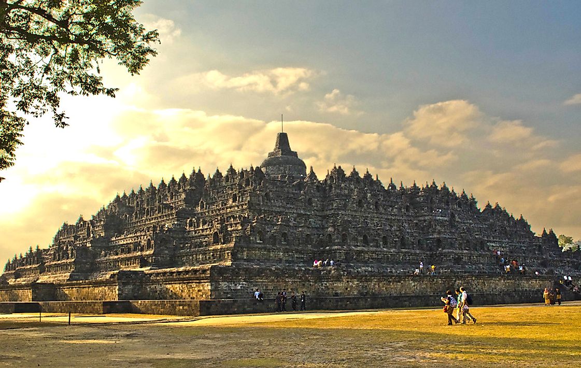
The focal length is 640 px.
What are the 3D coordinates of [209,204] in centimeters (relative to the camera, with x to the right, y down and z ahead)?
(-921, 232, 7200)

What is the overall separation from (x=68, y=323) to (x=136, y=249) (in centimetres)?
3564

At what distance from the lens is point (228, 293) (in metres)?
47.4

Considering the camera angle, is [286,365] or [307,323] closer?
[286,365]

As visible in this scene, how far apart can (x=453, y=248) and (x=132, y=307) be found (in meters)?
40.0

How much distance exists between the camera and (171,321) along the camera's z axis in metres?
35.5

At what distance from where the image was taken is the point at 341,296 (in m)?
52.4

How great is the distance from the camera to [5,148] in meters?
28.6

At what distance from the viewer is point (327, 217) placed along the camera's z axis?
71625 millimetres

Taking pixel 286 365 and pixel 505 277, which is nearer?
pixel 286 365

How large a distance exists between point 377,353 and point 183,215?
187ft

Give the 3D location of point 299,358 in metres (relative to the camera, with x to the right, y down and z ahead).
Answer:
(0.25, 4.88, 17.77)

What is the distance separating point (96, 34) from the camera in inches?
1041

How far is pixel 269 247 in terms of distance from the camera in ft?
199

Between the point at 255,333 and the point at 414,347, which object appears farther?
the point at 255,333

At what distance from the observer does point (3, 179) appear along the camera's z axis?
28766mm

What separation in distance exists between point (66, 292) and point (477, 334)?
159ft

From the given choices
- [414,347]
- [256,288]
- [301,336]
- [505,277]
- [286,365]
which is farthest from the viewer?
[505,277]

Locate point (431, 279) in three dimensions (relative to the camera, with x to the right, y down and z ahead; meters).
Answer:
(12.82, 8.70, 57.88)

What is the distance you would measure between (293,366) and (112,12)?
55.3 feet

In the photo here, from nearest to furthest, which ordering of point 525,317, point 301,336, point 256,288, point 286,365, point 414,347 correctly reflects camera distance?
1. point 286,365
2. point 414,347
3. point 301,336
4. point 525,317
5. point 256,288

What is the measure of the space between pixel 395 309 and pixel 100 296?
2650 cm

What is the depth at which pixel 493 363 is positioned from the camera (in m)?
16.2
